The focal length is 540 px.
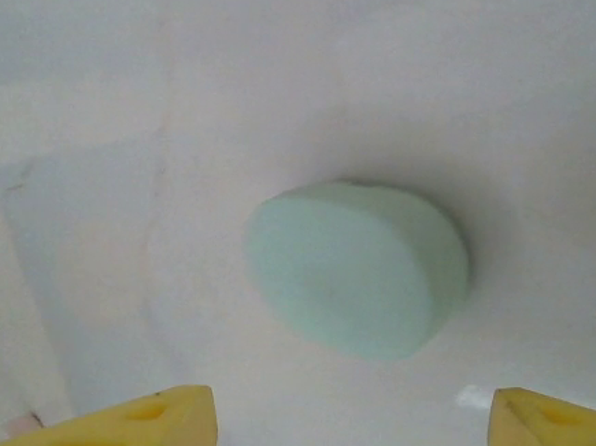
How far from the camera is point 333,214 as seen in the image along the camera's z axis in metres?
0.12

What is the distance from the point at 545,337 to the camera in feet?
0.40

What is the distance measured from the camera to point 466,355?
0.14 metres

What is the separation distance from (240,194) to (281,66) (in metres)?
0.05

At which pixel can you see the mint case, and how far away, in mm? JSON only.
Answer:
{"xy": [359, 264], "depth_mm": 124}

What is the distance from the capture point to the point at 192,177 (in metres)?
0.20

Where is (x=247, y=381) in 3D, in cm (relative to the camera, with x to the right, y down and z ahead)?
(-2.0, 6.4, 21.9)

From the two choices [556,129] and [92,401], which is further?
[92,401]

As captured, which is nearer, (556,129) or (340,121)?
(556,129)

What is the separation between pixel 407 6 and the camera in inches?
4.79

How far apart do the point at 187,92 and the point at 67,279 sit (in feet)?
0.59

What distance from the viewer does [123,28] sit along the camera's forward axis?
0.669ft

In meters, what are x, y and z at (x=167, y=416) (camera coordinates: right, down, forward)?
(-0.019, 0.028, 0.079)

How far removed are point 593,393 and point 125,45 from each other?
0.19 meters

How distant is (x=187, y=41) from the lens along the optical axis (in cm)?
18.1

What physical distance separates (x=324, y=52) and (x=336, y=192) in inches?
1.56

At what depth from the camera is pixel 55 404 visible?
1.374ft

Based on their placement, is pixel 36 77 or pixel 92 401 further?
pixel 92 401
